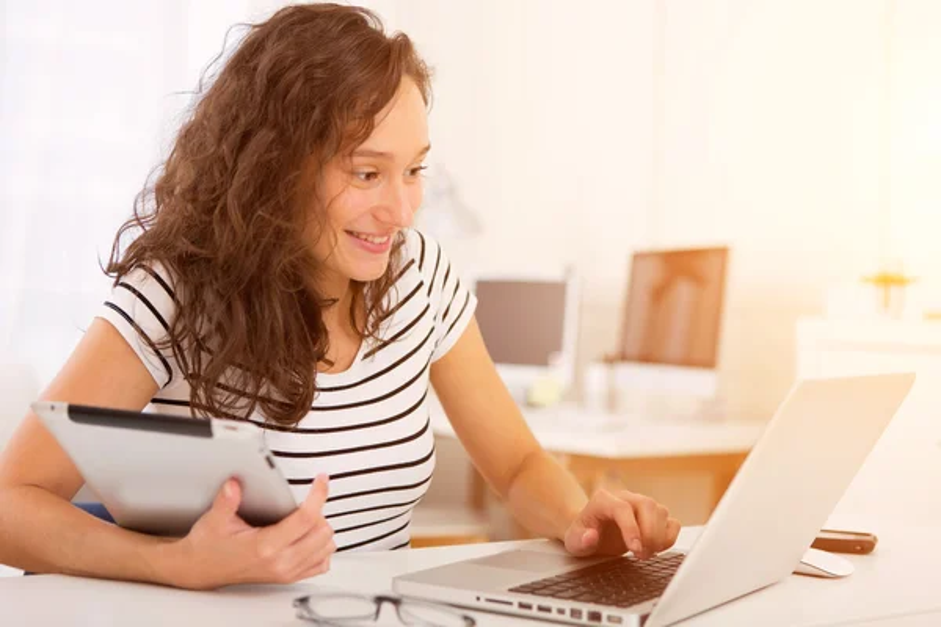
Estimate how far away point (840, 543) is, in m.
1.397
